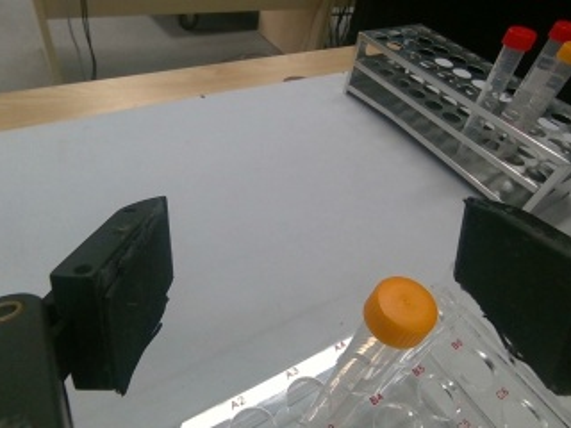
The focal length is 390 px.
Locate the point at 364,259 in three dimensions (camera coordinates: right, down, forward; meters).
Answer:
(0.060, 0.034, 0.293)

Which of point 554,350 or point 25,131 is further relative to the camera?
point 25,131

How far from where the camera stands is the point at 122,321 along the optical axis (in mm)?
70

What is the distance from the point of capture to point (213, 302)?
24.7 cm

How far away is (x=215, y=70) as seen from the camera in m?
0.504

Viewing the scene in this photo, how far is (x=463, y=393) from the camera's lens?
0.232 meters

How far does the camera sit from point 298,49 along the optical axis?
2020mm

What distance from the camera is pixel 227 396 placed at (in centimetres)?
20.8

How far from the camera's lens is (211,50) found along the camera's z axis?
204.0cm

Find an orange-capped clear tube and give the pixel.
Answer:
(382, 332)

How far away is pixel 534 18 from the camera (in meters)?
0.928

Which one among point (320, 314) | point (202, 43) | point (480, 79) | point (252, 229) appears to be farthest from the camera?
point (202, 43)

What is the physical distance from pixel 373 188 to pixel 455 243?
83mm

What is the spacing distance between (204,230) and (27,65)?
1880 millimetres

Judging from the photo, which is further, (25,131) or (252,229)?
(25,131)

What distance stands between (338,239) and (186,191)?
127 mm

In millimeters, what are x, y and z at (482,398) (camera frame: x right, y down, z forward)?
(117, 109, 231)

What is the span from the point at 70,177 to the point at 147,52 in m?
1.866
